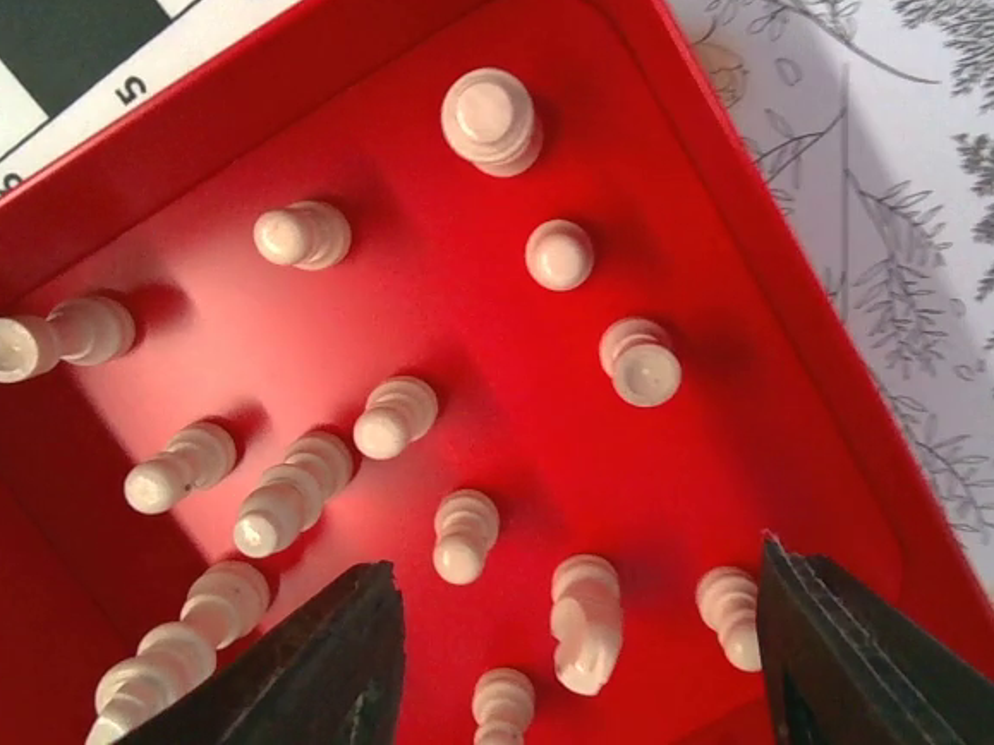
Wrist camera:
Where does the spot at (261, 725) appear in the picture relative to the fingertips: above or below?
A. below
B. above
A.

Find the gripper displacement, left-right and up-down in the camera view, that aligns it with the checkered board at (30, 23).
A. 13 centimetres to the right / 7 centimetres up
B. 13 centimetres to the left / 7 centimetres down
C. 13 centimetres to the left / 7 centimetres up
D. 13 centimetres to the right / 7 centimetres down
C.

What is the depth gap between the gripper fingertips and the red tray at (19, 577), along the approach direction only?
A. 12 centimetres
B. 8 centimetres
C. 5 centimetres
C.

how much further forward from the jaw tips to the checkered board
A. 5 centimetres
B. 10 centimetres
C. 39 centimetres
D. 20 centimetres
B.

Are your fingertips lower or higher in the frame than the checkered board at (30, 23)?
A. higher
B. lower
B.

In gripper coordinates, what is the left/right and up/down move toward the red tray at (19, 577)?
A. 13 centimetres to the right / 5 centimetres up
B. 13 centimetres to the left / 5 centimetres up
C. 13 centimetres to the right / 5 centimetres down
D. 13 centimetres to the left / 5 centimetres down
D.

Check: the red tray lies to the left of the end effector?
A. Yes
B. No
A.

